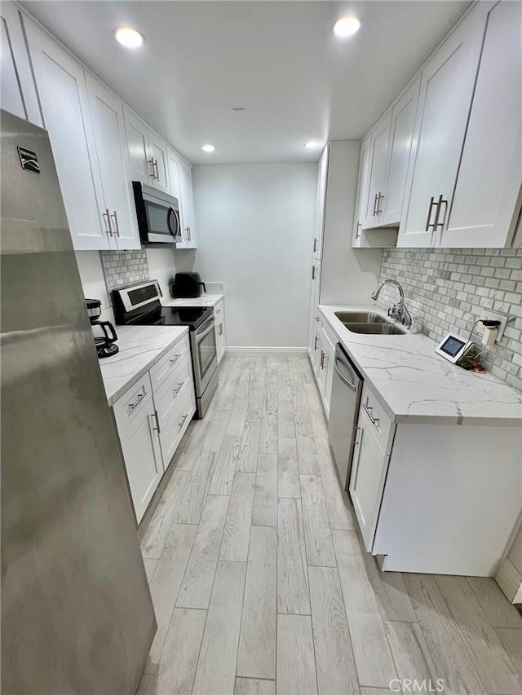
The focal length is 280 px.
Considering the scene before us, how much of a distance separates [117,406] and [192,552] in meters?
0.89

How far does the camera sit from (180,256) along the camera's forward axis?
369cm

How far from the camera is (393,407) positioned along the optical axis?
107cm

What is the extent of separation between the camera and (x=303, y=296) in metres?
3.80

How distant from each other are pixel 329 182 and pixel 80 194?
214 cm

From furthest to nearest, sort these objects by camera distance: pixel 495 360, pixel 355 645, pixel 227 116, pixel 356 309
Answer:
pixel 356 309 → pixel 227 116 → pixel 495 360 → pixel 355 645

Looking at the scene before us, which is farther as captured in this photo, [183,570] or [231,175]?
[231,175]

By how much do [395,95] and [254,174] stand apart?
6.33 feet

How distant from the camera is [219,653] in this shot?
3.62 ft

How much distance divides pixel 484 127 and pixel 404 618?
6.59 ft

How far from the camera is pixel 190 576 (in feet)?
4.49

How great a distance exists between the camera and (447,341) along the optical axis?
1.56 meters

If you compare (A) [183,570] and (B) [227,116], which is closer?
(A) [183,570]

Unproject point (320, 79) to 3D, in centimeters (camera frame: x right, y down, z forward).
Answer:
(34, -153, 159)

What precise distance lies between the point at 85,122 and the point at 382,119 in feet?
6.44

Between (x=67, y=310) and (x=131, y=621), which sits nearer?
(x=67, y=310)

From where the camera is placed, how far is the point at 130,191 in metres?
1.96

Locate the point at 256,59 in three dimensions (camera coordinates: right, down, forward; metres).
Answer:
(-0.02, -1.46, 1.41)

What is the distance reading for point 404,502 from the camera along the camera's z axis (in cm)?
120

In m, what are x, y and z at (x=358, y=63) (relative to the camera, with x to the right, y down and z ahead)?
(0.51, -1.50, 1.46)

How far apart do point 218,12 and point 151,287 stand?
202 centimetres

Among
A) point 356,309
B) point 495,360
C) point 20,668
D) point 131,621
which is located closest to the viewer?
point 20,668

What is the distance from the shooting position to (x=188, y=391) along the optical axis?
7.66 ft
